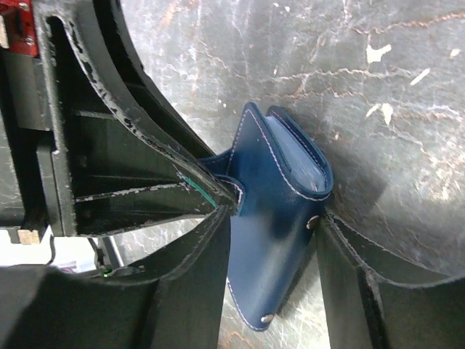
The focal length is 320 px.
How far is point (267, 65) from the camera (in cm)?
18.2
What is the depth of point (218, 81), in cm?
22.3
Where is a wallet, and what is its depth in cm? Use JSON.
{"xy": [274, 166], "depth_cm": 13.8}
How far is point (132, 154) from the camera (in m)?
0.140
